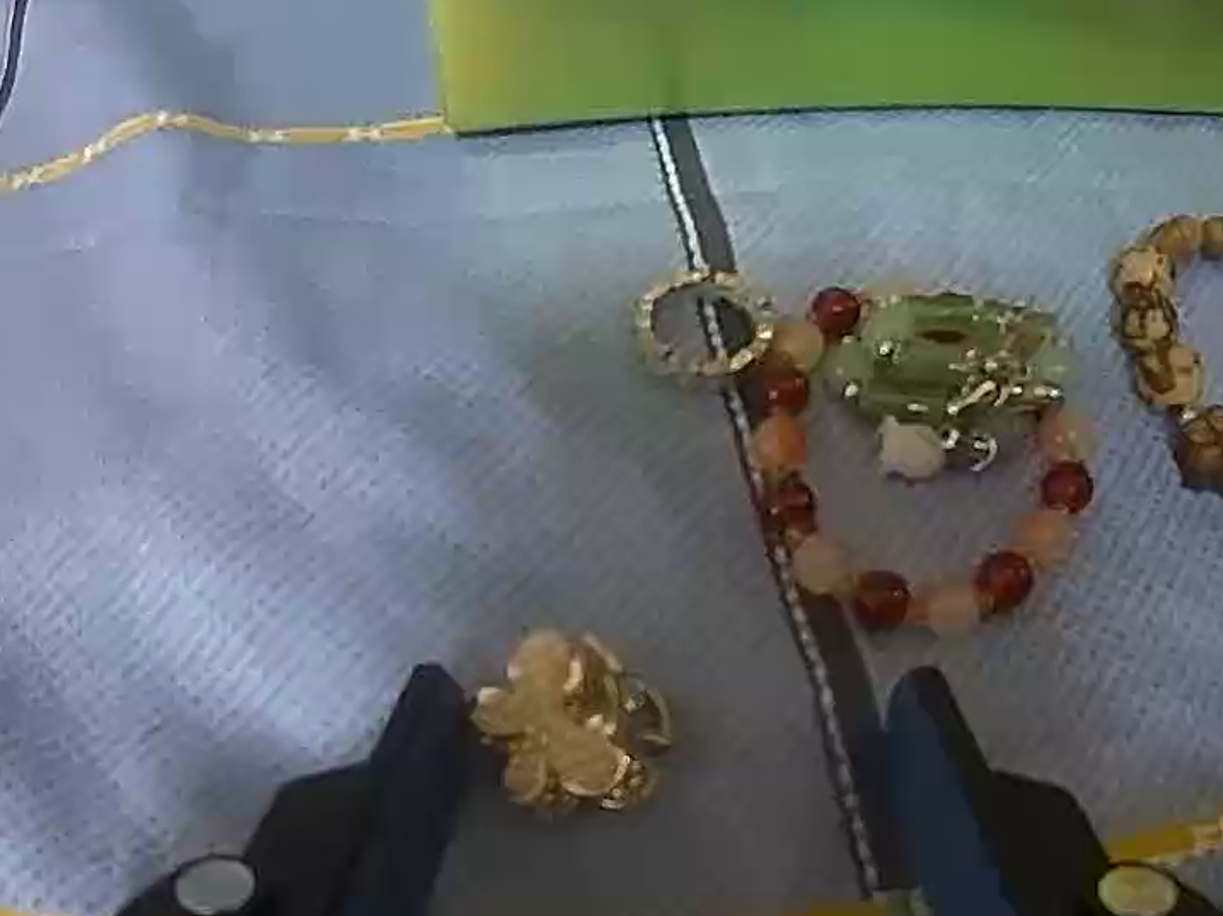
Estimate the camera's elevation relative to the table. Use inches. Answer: ~4.9 in
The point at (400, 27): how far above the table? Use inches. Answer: ~0.0 in
